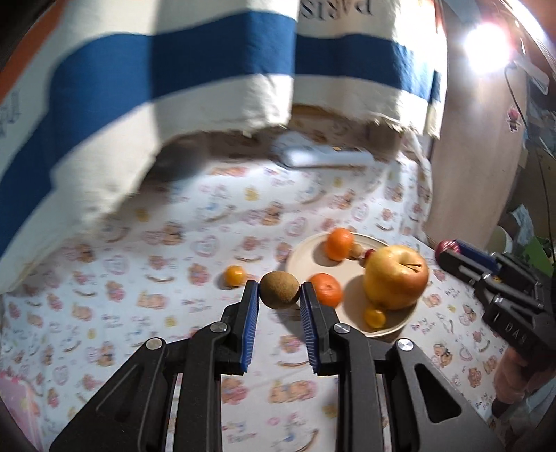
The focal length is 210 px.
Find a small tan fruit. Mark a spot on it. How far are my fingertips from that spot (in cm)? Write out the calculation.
Where the fingertips would meet: at (276, 287), depth ≈ 13.1 cm
Small tan fruit: at (278, 288), depth ≈ 11.3 cm
Ahead = object depth - fingertip depth = 11.3 - 13.1 = -1.8 cm
Right of the fingertips ≈ 0.1 cm
Down from the fingertips ≈ -0.4 cm
Total distance = √(ahead² + right² + down²) = √((-1.8)² + 0.1² + (-0.4)²) = 1.8 cm
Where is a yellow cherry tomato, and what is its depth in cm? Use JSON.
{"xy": [373, 316], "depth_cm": 21.6}
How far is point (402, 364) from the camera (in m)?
0.05
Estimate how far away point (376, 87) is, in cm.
18.9
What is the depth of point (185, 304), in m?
0.25
